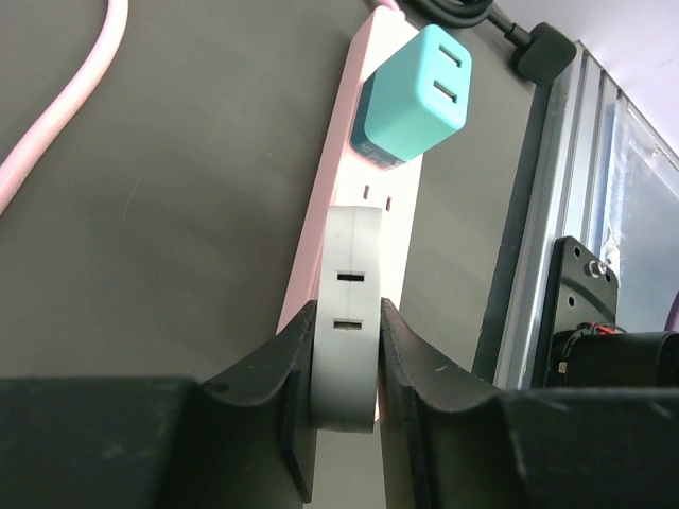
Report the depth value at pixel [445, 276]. About 23.7 centimeters
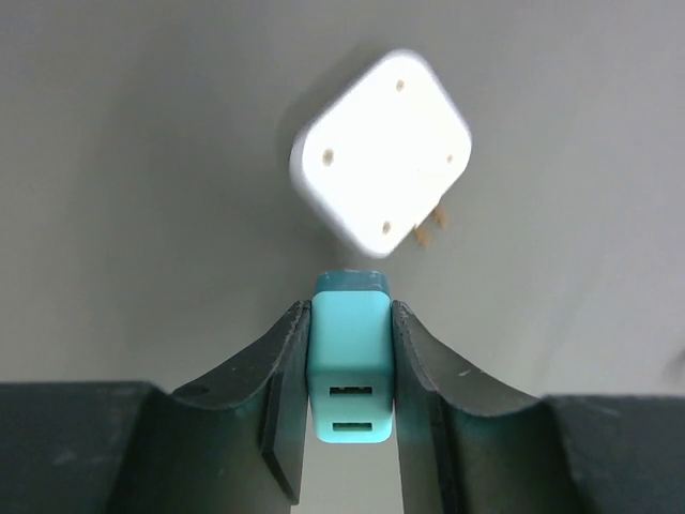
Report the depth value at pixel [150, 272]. About 14.5 centimeters
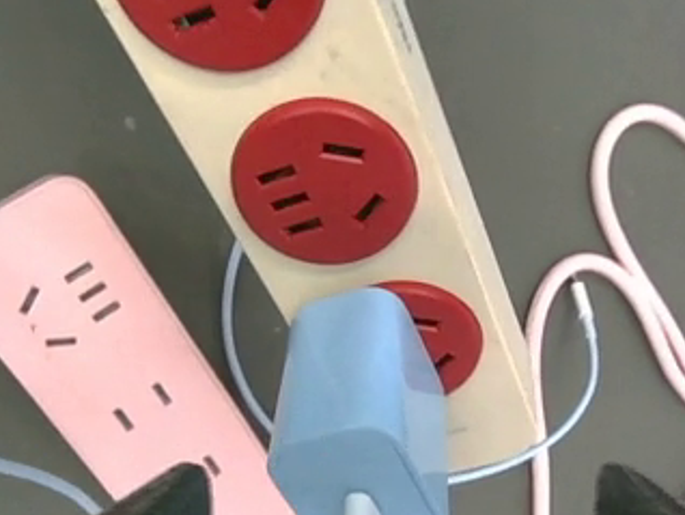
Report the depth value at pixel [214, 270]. About 27.8 centimeters
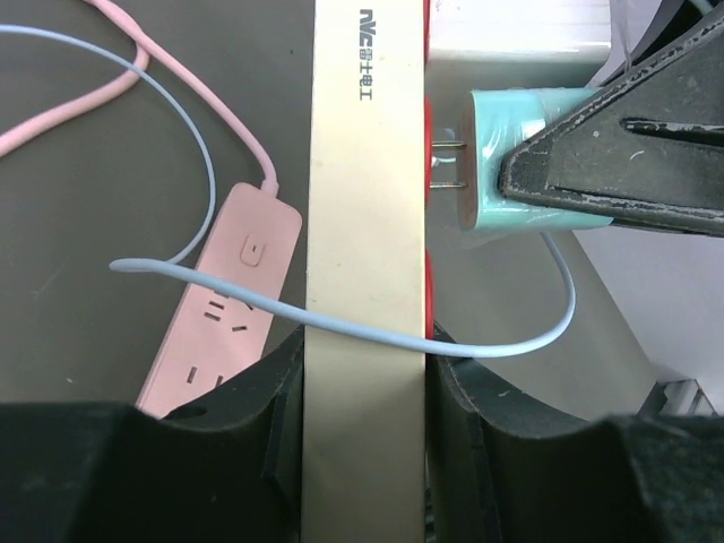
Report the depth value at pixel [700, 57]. About 11.3 centimeters
